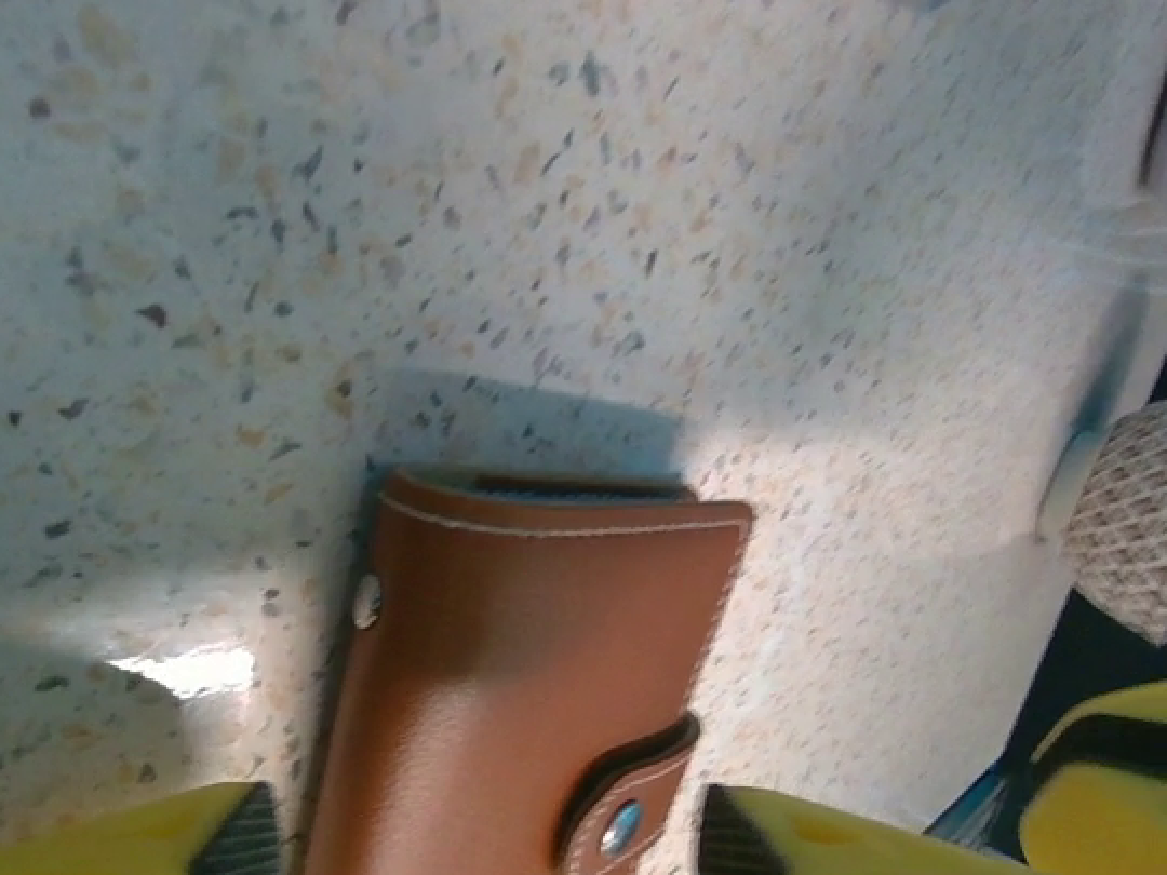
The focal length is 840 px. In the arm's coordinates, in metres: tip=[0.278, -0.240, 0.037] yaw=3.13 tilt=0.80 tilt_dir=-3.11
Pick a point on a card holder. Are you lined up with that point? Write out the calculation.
Card holder: pixel (541, 614)
Spot straight below the gripper: (418, 775)
Error right in the picture ≈ 0.018 m
Error up in the picture ≈ 0.015 m
Picture right, in the arm's axes = (cos(yaw), sin(yaw)) = (cos(3.13), sin(3.13)) = (-1.000, 0.012)
Picture up, in the arm's axes = (-sin(yaw), cos(yaw)) = (-0.012, -1.000)
Move = error right * picture right + error up * picture up = 0.018 * (-1.000, 0.012) + 0.015 * (-0.012, -1.000) = (-0.018, -0.015) m
Goal = tip + move = (0.278, -0.240) + (-0.018, -0.015) = (0.260, -0.255) m
Distance to move = sqrt((-0.018)^2 + (-0.015)^2) = 0.023 m
Lined up (within 0.02 m)? 0.023 >= 0.02, so no
